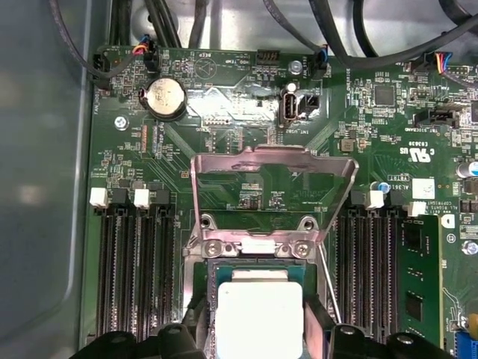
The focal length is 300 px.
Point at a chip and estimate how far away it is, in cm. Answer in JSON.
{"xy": [384, 93], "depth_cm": 17.0}
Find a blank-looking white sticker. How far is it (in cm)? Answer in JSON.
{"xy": [422, 186], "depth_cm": 16.7}
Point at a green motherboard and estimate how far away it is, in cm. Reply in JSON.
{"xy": [404, 269], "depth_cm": 15.3}
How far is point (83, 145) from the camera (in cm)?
15.5
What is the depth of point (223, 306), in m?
0.145
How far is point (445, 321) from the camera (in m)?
0.163
